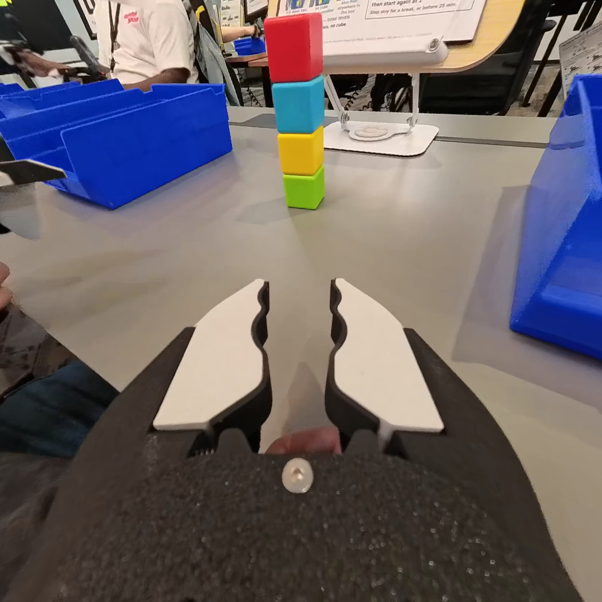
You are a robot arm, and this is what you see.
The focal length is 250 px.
[request] please estimate depth for the white stand located at (381, 136)
(Unit: inches)
[reply] The camera is 18.4 inches from the white stand located at (381, 136).
[request] How far back from the lens is the spot at (74, 81) (inches)?
[reply] The spot at (74, 81) sits about 37.2 inches away.
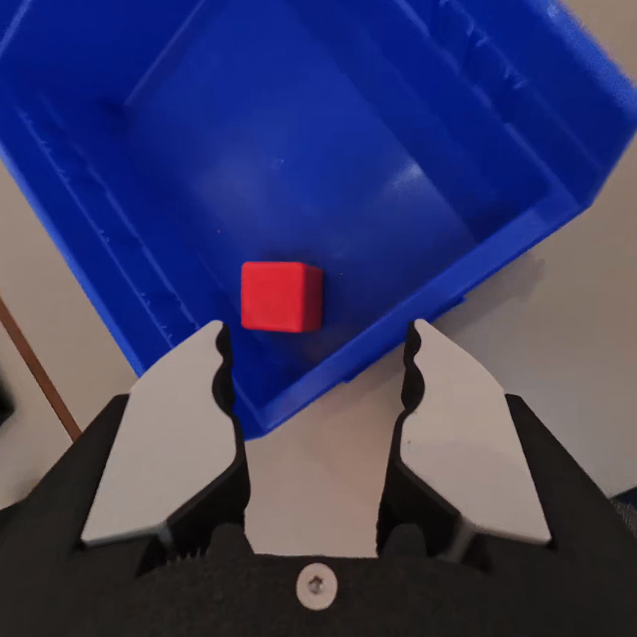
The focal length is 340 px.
[request] please estimate depth for the spot at (423, 415)
(Unit: inches)
[reply] The camera is 3.2 inches from the spot at (423, 415).
[request] How far back from the lens is the red cube located at (279, 296) (inches)?
[reply] The red cube located at (279, 296) sits about 8.2 inches away.
